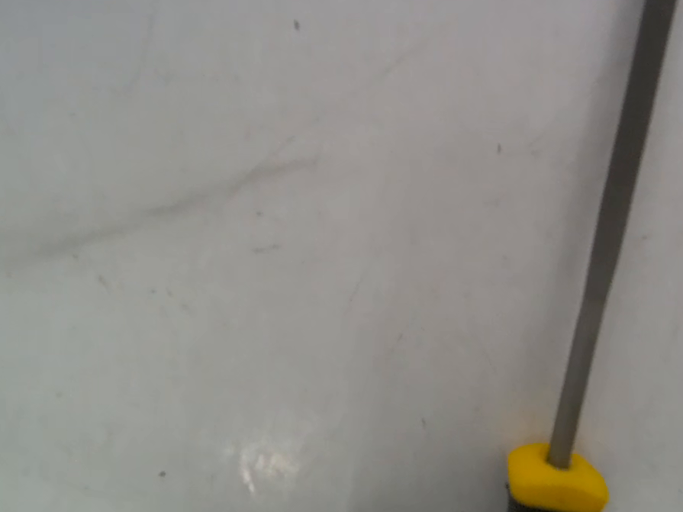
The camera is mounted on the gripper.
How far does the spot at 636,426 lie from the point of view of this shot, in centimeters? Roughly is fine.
8 cm
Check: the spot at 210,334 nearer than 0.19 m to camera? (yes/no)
Yes
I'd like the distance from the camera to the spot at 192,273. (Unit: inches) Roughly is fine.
4 in
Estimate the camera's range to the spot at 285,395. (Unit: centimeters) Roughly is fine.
9 cm
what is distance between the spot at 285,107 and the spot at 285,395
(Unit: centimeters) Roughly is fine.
5 cm
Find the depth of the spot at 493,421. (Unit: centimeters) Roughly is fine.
9 cm
